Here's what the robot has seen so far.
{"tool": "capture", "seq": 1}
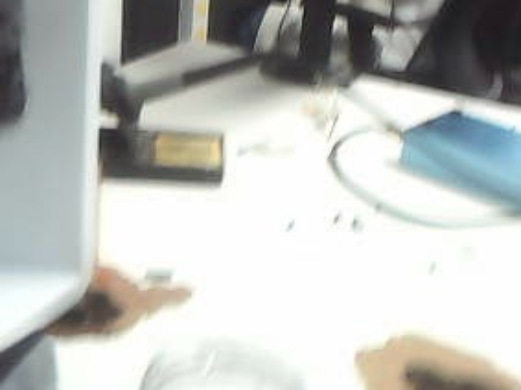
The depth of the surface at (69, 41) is 41.6 centimetres.
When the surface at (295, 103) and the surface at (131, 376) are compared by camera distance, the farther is the surface at (295, 103).
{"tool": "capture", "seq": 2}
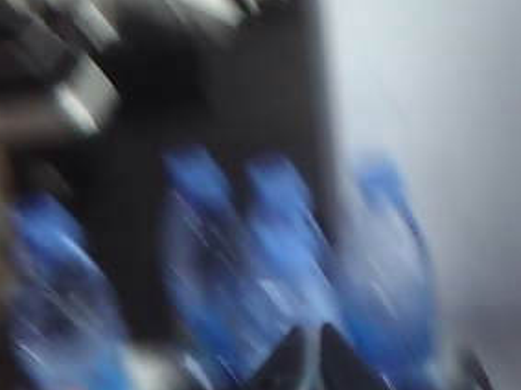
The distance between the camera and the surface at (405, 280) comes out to 58.0 centimetres.
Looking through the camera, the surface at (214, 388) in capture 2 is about 64.0 centimetres away.
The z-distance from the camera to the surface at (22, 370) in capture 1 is 10.2 centimetres.
